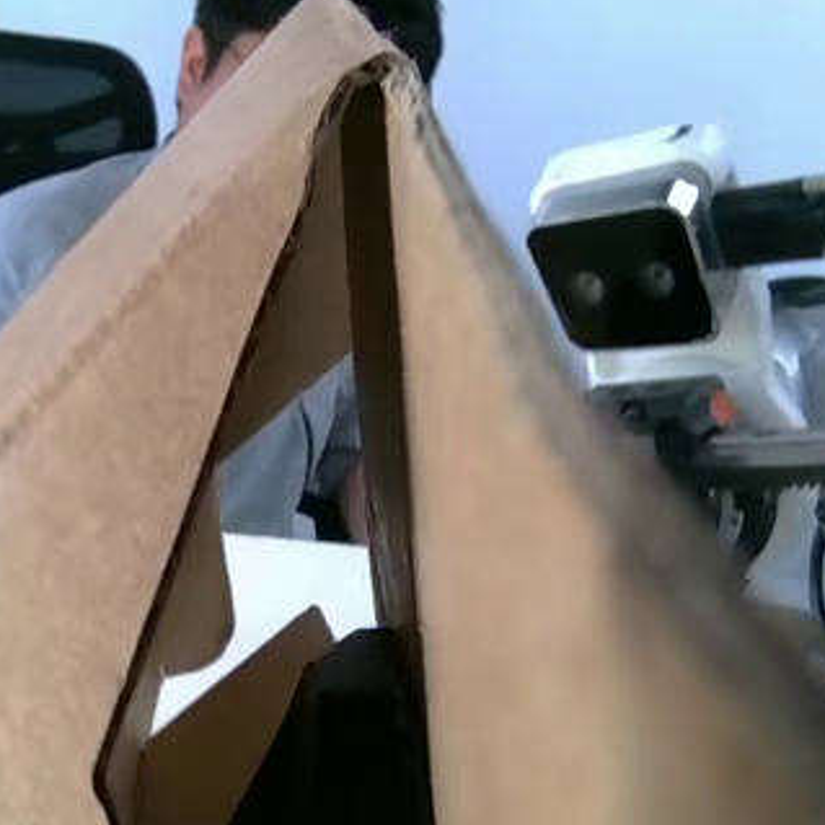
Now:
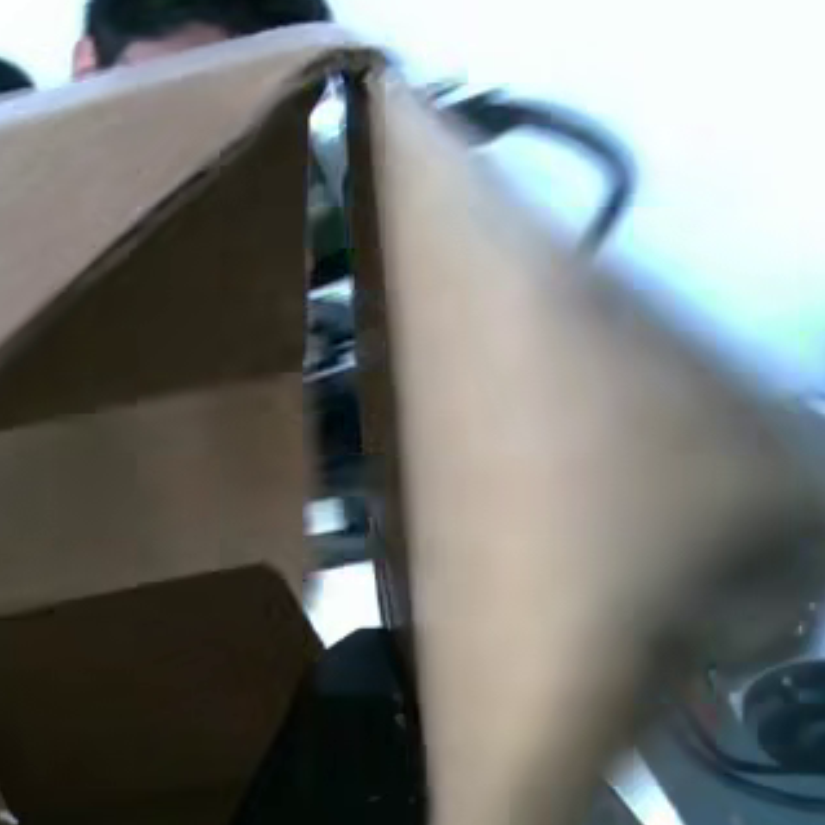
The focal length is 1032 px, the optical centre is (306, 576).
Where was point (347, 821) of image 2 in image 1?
on the gripper
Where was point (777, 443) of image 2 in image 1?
on the gripper
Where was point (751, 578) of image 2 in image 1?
on the gripper
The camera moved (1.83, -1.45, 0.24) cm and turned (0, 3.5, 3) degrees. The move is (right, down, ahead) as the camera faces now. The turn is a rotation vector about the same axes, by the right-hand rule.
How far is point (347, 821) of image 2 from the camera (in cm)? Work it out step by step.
Match in image 1: it moves with the camera, so can't triangulate
Depth ~ 7.0 cm
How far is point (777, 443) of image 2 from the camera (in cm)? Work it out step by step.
Match in image 1: it moves with the camera, so can't triangulate
Depth ~ 6.0 cm
